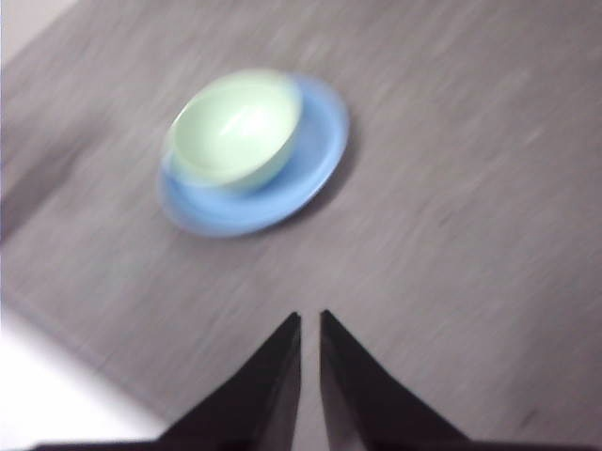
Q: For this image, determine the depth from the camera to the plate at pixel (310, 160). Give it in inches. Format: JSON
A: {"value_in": 17.6}
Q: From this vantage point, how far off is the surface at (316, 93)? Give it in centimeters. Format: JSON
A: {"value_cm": 47.6}
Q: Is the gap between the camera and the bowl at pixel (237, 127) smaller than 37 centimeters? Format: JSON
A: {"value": false}
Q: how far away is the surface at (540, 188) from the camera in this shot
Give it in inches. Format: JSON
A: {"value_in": 15.0}
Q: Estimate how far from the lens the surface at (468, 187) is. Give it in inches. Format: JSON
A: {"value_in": 15.7}
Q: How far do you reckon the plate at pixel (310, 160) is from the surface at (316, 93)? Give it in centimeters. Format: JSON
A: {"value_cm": 8.4}
